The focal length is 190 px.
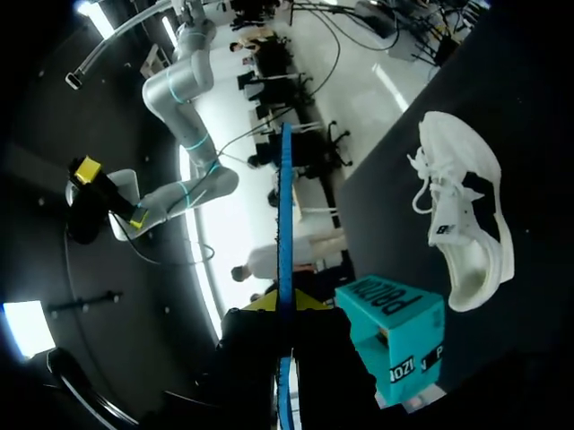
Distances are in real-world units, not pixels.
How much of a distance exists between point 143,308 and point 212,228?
1881 millimetres

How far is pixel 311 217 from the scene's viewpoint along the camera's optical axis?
10.677ft

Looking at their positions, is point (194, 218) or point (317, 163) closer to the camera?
point (317, 163)

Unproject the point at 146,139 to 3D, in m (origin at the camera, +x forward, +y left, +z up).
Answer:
(2.858, 2.917, 1.671)

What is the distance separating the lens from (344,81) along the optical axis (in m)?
1.626

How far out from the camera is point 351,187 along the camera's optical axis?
2.281 feet

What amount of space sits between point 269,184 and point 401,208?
9.876 ft

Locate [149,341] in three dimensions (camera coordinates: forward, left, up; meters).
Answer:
(1.814, 2.070, -1.832)

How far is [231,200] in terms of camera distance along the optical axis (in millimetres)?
3257

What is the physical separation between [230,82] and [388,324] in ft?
16.337

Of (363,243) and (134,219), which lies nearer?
(134,219)

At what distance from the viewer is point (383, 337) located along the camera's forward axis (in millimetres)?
592

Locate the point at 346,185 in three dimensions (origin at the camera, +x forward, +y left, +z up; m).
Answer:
(0.740, -0.242, 0.139)

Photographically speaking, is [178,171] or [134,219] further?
[178,171]

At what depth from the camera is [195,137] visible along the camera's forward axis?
481mm

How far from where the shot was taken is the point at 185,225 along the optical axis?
109.88 inches

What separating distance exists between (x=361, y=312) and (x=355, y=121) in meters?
1.892

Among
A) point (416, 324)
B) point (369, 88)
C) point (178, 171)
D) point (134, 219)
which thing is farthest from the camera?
point (178, 171)

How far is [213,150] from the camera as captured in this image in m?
0.584

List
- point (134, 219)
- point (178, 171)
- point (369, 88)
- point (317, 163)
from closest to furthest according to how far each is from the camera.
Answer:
point (134, 219) → point (369, 88) → point (317, 163) → point (178, 171)

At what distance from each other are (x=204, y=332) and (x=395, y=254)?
11.745 feet

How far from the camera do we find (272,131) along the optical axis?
9.911 feet

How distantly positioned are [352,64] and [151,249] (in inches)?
152.28
